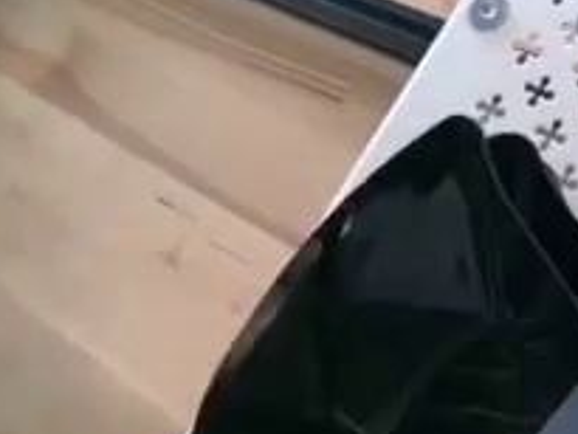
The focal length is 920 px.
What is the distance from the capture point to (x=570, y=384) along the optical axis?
0.135m

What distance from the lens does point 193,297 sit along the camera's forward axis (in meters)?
0.433

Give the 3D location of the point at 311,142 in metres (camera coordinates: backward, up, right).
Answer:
(-0.431, 0.034, 0.012)

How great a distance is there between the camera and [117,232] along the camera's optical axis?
1.556 feet

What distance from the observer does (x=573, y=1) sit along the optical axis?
19.6cm

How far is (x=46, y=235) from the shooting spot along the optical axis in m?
0.499

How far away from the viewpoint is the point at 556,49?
0.194 meters

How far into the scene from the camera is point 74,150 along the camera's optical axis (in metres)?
0.513

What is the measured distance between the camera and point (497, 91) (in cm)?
20.0

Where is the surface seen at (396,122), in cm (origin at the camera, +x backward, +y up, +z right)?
(-20.9, 2.1, 2.4)

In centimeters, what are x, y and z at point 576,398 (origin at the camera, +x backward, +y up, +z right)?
(-9.1, -1.9, 3.0)

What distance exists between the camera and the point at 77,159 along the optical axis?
0.508m

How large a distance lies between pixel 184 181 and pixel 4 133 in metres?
0.133
